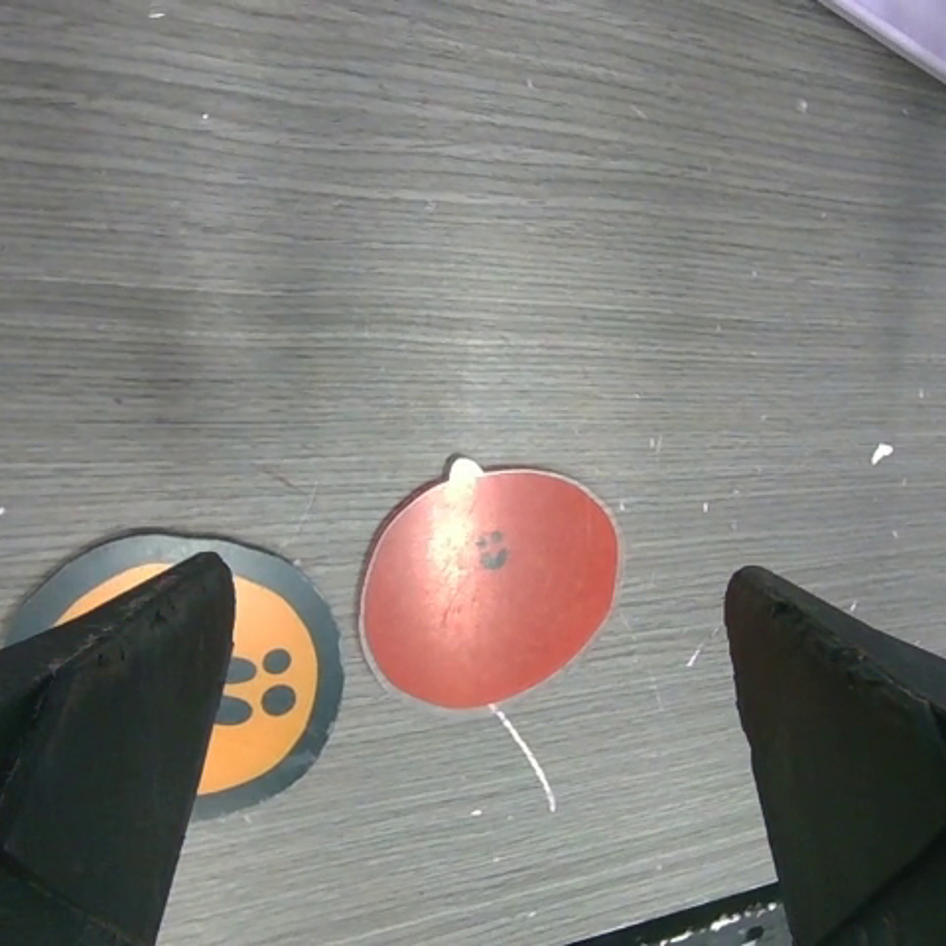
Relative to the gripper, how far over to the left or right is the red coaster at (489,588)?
Right: 0.003 meters.
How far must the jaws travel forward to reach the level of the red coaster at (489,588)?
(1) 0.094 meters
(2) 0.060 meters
(2)
